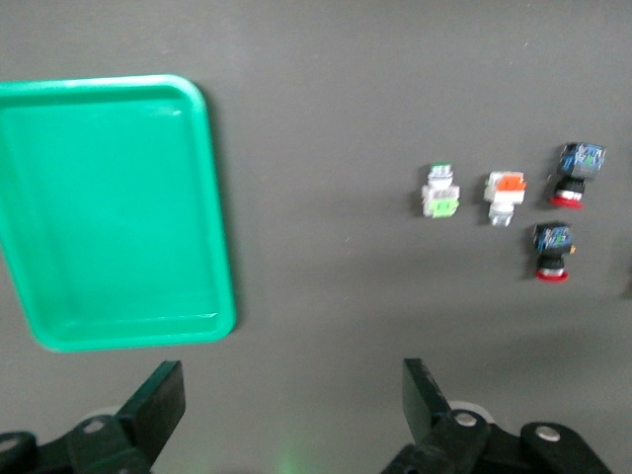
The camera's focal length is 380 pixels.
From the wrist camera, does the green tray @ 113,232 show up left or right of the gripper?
Should be left.
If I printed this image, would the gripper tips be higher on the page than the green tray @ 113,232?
No.
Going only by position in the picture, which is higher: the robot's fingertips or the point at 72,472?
The robot's fingertips are higher in the picture.
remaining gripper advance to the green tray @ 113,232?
About 32.6 cm.
